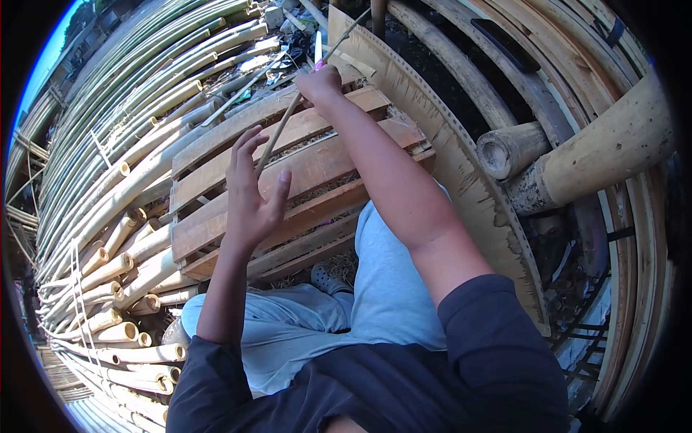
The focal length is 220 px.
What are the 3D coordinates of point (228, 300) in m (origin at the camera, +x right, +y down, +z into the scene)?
(-0.171, 0.134, 0.277)

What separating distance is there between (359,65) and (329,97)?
26.0 centimetres

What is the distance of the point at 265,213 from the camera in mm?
262

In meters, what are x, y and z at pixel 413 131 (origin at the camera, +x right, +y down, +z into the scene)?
(0.133, -0.152, 0.392)

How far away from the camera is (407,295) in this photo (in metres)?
0.327

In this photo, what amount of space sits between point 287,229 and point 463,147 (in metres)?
0.387

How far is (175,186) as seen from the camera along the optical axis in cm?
44.7

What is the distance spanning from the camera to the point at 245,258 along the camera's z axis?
0.279 m

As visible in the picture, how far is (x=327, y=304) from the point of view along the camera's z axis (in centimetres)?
55.3

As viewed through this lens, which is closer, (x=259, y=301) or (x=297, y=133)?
(x=297, y=133)

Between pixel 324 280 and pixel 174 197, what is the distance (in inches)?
19.88

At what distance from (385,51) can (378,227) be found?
46.7cm

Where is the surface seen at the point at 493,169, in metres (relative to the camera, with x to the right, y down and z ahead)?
(0.243, -0.067, 0.295)

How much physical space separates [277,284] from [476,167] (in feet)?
2.281

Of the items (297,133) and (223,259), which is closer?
(223,259)

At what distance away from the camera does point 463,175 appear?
422 mm

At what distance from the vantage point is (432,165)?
1.317 feet

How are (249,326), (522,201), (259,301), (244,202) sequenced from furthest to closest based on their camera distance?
(259,301)
(249,326)
(522,201)
(244,202)

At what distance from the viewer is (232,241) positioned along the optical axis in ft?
0.872

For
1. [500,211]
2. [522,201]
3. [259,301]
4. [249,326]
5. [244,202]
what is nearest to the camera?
[244,202]

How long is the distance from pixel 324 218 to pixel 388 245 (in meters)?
0.149

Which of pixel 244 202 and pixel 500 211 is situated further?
pixel 500 211

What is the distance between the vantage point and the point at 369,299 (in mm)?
382
